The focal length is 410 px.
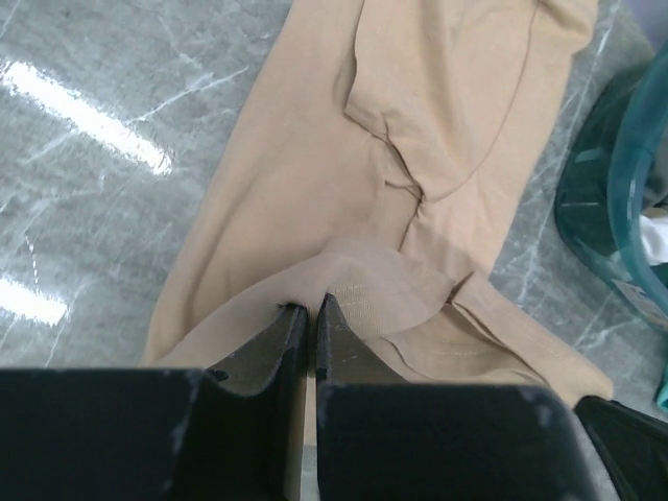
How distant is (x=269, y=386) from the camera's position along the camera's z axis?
0.223ft

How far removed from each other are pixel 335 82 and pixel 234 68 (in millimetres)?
67

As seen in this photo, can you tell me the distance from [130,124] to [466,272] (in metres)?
0.26

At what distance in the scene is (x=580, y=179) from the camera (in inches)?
13.99

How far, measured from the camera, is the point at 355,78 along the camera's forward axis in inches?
10.22

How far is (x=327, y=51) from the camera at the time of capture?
0.878 ft

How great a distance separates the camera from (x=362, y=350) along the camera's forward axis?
9.2 cm

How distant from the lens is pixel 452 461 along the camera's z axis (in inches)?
1.16

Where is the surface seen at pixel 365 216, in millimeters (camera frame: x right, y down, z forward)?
(24, -26, 292)

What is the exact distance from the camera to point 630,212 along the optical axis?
0.29 metres

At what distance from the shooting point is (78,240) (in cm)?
22.3

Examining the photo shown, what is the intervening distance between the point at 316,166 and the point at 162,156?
0.314 ft

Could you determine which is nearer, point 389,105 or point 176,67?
point 176,67

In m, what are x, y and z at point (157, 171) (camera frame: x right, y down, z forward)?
(-0.101, -0.047, 0.235)

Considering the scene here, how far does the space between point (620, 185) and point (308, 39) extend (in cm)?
24.5

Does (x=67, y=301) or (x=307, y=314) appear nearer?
(x=307, y=314)

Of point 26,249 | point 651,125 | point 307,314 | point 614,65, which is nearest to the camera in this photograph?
point 307,314
